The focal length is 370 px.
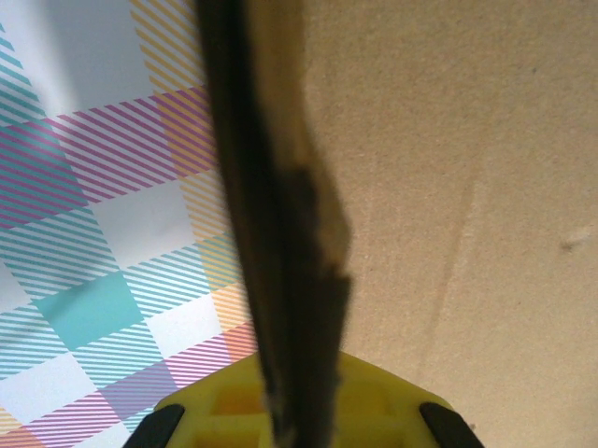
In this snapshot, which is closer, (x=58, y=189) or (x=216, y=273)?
(x=58, y=189)

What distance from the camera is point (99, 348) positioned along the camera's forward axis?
446 millimetres

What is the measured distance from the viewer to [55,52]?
0.922ft

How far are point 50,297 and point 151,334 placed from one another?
0.135 meters

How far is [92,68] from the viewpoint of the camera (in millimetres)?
297

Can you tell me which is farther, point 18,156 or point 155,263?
point 155,263

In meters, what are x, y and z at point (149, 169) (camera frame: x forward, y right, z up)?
(0.363, -0.144, 0.056)

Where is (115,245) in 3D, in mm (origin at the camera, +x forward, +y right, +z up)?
(387, -190, -22)

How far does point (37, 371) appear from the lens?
420 mm

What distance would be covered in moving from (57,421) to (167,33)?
0.492 meters

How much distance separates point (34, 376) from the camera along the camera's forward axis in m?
0.421

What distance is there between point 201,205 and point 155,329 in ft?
0.605

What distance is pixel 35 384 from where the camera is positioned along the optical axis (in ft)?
1.402

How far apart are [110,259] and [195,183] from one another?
0.123m

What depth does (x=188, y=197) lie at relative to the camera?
1.310 ft

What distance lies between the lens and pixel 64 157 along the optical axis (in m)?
0.321

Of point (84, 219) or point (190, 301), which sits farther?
point (190, 301)

